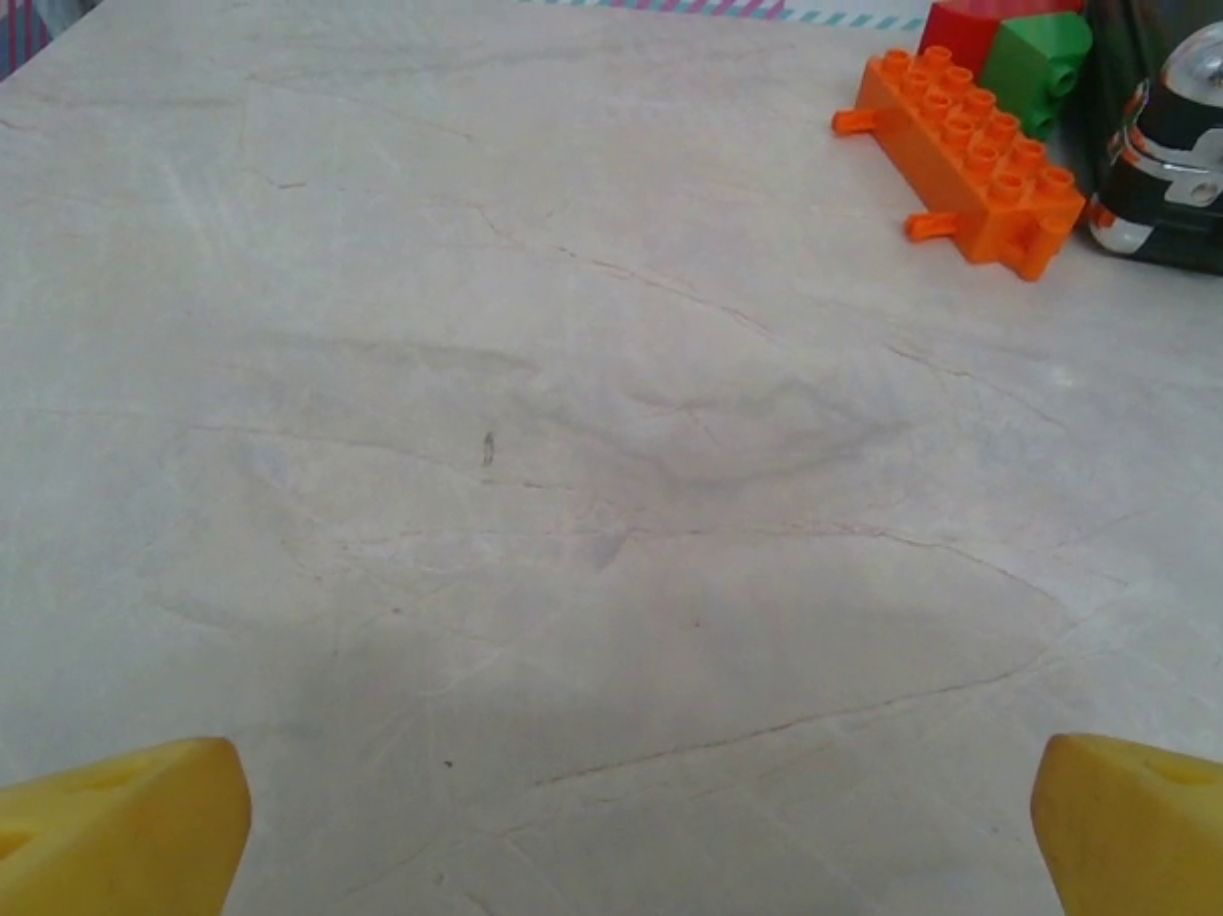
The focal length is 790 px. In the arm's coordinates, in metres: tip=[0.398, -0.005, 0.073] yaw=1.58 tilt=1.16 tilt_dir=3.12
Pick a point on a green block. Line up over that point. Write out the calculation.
Green block: pixel (1049, 41)
Where the gripper would land: (621, 893)
Error right in the picture: about 0.146 m
Error up in the picture: about 0.257 m
Picture right, in the arm's axes = (cos(yaw), sin(yaw)) = (cos(1.58), sin(1.58)) = (-0.009, 1.000)
Picture up, in the arm's axes = (-sin(yaw), cos(yaw)) = (-1.000, -0.009)
Move = error right * picture right + error up * picture up = 0.146 * (-0.009, 1.000) + 0.257 * (-1.000, -0.009) = (-0.258, 0.144) m
New position = tip + move = (0.398, -0.005) + (-0.258, 0.144) = (0.140, 0.139) m
Distance to move = sqrt((-0.258)^2 + 0.144^2) = 0.295 m
Lined up already (within 0.02 m)? 0.295 >= 0.02, so no
